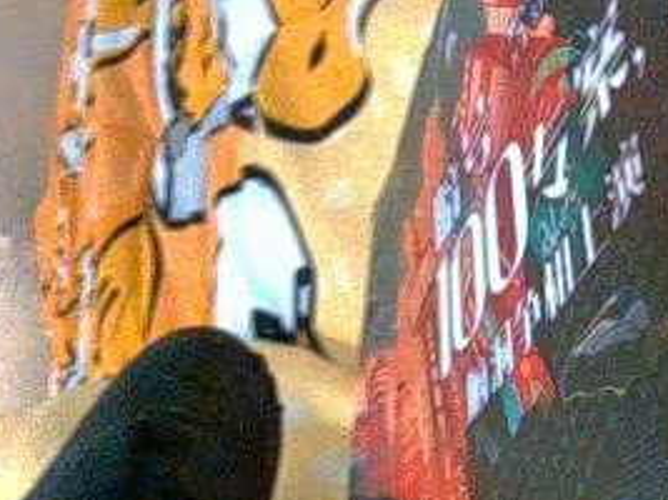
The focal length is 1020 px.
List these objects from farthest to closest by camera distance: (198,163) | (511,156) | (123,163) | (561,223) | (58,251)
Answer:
1. (58,251)
2. (123,163)
3. (198,163)
4. (511,156)
5. (561,223)

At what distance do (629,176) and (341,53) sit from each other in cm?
21.0

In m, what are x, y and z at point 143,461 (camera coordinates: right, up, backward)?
(-0.014, -0.016, -0.077)

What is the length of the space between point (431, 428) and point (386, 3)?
0.446 ft

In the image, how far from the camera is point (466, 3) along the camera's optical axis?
177 mm

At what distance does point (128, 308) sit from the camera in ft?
1.905

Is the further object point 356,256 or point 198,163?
point 198,163

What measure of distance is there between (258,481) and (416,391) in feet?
0.315

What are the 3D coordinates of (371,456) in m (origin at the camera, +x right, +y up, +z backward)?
(0.008, -0.043, -0.209)

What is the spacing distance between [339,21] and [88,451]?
9.66 inches

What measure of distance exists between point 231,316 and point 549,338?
27.0 centimetres

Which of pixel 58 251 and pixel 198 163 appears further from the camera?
pixel 58 251

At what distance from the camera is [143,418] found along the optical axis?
8.3 centimetres

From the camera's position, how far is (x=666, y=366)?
8.9 cm

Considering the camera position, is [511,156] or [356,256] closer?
[511,156]

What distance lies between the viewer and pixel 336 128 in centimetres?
30.4

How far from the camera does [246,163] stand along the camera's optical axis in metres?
0.389

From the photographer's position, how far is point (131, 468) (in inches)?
2.98

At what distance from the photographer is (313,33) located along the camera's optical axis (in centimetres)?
33.1

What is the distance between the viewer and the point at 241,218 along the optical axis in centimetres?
38.8

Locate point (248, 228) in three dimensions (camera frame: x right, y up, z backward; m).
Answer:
(-0.030, 0.007, -0.377)

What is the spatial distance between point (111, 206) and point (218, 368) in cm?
55.5

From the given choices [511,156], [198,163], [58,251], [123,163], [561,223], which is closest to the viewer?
[561,223]
